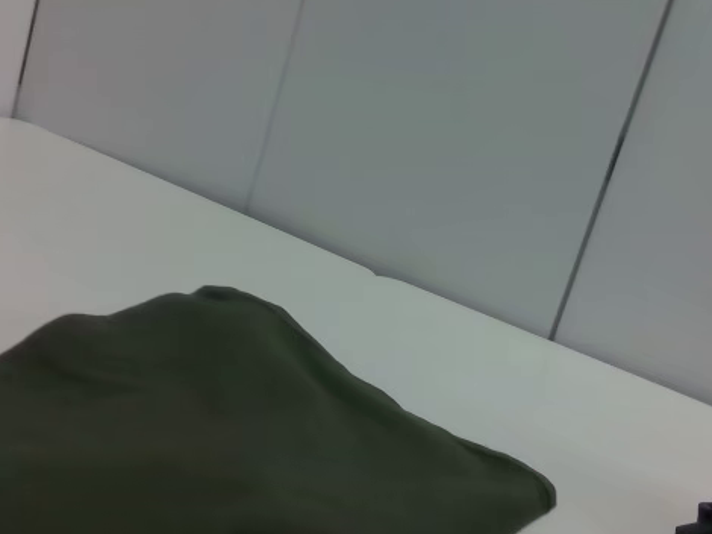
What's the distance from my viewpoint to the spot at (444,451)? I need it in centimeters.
52.7 cm

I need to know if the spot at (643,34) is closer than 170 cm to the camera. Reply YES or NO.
YES

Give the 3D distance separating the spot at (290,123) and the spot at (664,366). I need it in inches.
18.7 in

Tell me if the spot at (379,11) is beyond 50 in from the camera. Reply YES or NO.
NO

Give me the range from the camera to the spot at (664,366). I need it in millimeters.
879 mm

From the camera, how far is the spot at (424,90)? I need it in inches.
38.1 in

